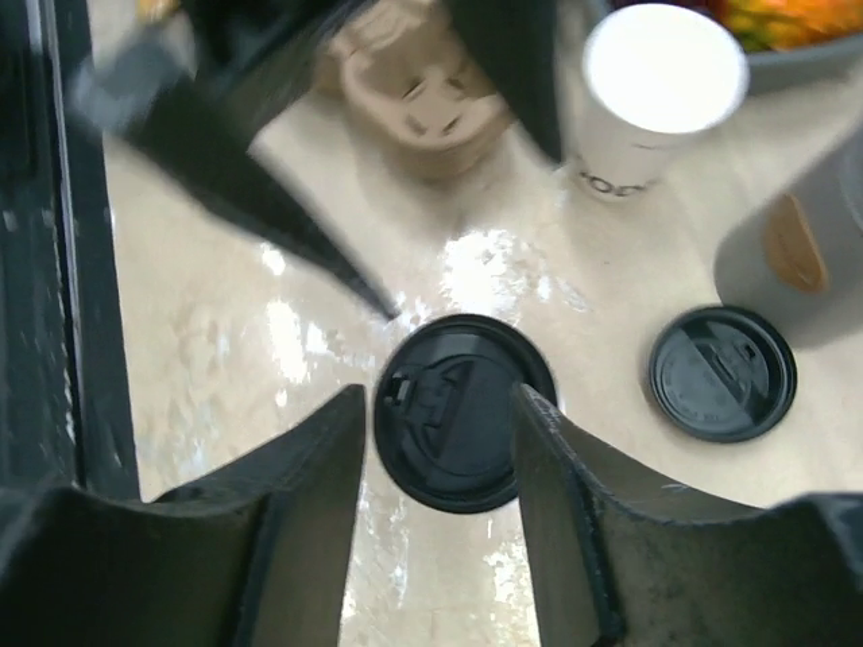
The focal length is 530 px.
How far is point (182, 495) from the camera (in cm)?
7.2
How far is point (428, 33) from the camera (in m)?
0.373
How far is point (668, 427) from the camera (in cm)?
36.1
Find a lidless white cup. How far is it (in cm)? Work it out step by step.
Location: (666, 73)
Edges: (590, 35), (686, 144)
Span in the image = √((686 − 590)² + (144 − 35)²) = 145 px
Physical span ≈ 8.6 cm
Distance from the camera = focal length × physical span / span in the image = 530 × 8.6 / 145 = 31.4 cm
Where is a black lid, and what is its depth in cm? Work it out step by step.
Location: (441, 398)
Edges: (420, 502), (498, 321)
Span in the image = √((498 − 420)² + (502 − 321)²) = 197 px
Physical span ≈ 9.2 cm
Distance from the camera = focal length × physical span / span in the image = 530 × 9.2 / 197 = 24.8 cm
